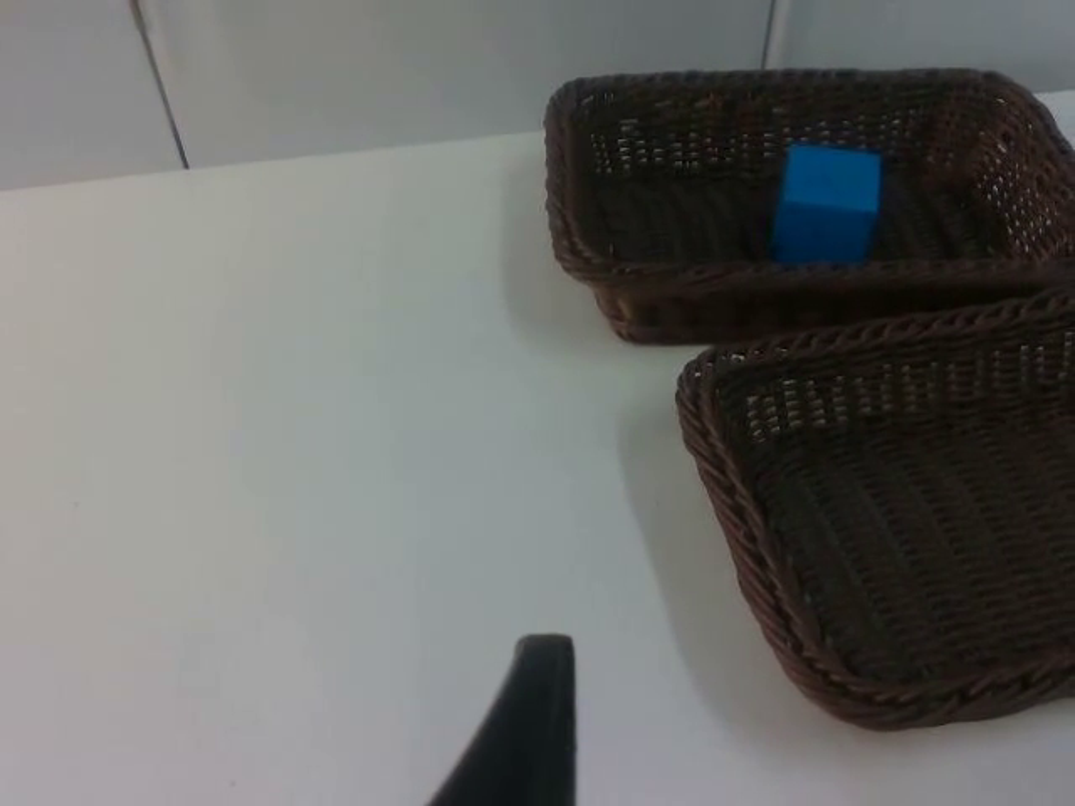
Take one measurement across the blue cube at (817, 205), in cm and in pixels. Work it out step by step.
Physical size ≈ 5.1 cm
Edge pixels: (779, 201), (878, 212)
Size in pixels = √((878 - 779)² + (212 - 201)²) = 100 px
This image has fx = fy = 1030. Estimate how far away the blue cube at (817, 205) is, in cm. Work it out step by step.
Depth = focal length · physical size / size in pixels = 1030 · 5.1 / 100 = 52.5 cm
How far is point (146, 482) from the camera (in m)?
0.51
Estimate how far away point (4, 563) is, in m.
0.48
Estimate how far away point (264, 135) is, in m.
0.68
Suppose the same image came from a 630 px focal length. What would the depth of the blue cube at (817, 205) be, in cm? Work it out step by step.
Depth = focal length · physical size / size in pixels = 630 · 5.1 / 100 = 32.1 cm
